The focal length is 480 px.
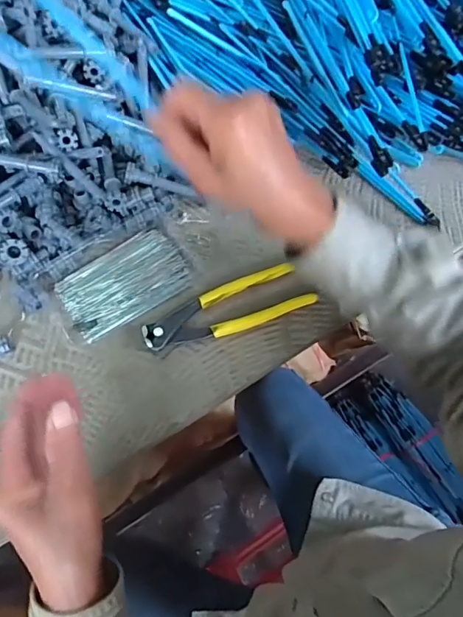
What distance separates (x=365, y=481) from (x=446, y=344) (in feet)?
0.927

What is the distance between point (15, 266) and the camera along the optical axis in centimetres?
47.2

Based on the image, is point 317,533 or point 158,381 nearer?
point 158,381

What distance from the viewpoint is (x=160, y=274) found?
0.488 metres

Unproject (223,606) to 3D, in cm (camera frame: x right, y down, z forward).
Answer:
(-1.0, 34.1, 55.4)

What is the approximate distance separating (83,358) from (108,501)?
0.559 m

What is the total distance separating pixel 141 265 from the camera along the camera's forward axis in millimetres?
492

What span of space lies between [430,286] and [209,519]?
0.919 meters

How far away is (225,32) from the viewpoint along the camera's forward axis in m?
0.504

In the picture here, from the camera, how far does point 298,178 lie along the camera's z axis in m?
0.333

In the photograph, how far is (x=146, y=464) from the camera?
984 mm

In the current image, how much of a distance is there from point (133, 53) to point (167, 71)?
0.040 meters

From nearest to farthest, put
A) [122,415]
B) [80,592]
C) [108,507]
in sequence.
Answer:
[80,592], [122,415], [108,507]

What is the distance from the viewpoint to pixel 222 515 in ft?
3.590

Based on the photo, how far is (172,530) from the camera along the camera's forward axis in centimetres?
108.1

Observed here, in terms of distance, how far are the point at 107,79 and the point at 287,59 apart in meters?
0.188

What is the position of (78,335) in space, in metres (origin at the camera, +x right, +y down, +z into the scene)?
(-0.147, 0.026, 0.464)

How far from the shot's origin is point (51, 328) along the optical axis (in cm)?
47.1

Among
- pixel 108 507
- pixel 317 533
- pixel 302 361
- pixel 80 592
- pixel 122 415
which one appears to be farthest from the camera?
pixel 302 361

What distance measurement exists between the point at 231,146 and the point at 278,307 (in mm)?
189

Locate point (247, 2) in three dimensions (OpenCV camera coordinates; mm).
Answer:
(16, -314, 496)

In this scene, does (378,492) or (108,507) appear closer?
(378,492)

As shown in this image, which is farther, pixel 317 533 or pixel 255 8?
pixel 317 533
